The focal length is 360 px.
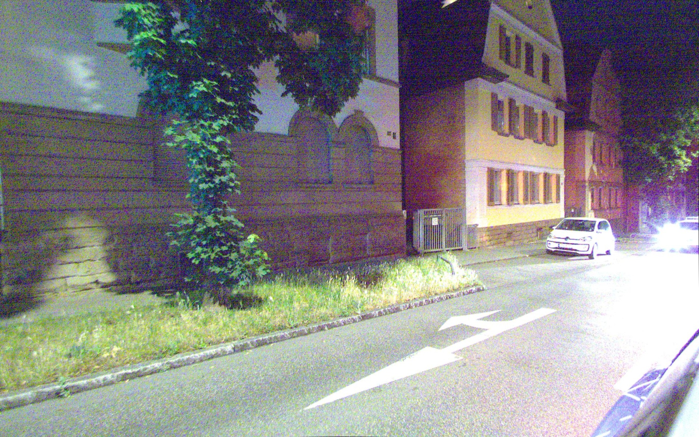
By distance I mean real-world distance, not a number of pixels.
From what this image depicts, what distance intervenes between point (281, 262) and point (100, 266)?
3.60 m

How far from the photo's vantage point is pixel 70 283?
604 centimetres

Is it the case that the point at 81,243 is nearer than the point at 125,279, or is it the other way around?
the point at 81,243

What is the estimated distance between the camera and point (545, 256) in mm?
13056

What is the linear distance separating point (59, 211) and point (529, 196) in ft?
58.2

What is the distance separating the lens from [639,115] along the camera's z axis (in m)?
22.9

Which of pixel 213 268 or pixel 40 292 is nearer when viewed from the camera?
pixel 213 268

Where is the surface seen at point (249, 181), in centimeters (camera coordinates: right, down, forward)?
(-214, -71, 813)

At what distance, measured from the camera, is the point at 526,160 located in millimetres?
17280

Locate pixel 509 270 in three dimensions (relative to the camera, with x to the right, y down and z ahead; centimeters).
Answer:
(442, 146, 972)

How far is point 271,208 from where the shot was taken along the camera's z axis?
27.9 feet

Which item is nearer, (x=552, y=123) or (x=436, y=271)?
(x=436, y=271)

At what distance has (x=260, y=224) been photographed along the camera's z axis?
8.25m

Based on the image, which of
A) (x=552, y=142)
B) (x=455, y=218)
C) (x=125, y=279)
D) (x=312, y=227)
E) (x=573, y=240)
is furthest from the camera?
(x=552, y=142)

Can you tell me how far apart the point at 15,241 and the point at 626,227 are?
36.2 metres

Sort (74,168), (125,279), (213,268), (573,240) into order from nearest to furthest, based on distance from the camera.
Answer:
(213,268) → (74,168) → (125,279) → (573,240)

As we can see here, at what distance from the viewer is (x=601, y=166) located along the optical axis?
24.8m

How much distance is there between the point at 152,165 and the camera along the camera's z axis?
6885mm

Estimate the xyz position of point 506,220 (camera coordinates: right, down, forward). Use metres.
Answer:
(7.17, 0.28, 16.06)

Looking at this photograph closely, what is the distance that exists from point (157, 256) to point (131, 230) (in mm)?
646

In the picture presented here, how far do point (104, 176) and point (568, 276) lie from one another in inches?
410

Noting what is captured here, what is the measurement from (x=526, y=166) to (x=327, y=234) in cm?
1221

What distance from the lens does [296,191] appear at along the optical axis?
896 cm
